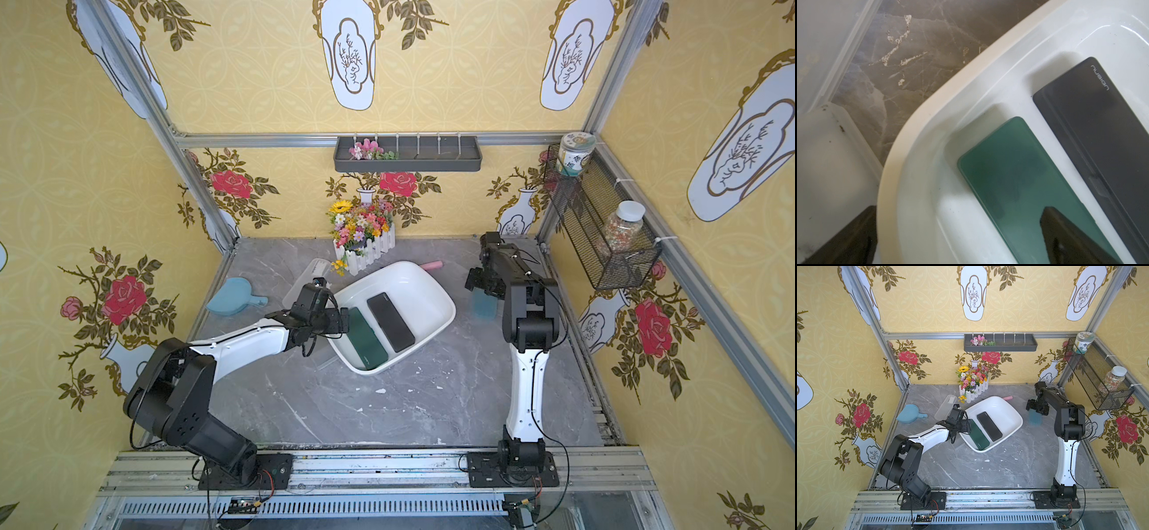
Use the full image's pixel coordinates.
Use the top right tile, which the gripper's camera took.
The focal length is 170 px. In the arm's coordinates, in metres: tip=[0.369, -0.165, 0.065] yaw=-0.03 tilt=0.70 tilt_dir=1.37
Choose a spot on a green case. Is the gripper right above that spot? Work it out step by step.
Green case: pixel (1016, 172)
Spot straight below the gripper: (949, 195)
Error right in the picture ≈ 0.054 m
Error up in the picture ≈ 0.019 m
Picture right, in the arm's axes = (cos(yaw), sin(yaw)) = (cos(-0.03), sin(-0.03)) = (1.000, -0.030)
Picture up, in the arm's axes = (-sin(yaw), cos(yaw)) = (0.030, 1.000)
Move = error right × picture right + error up × picture up = 0.054 × (1.000, -0.030) + 0.019 × (0.030, 1.000) = (0.055, 0.017) m
New position = tip + move = (0.369, -0.165) + (0.055, 0.017) = (0.424, -0.148) m
Distance to move = √(0.055² + 0.017²) = 0.058 m
Lined up (within 0.02 m)? 0.058 ≥ 0.02, so no
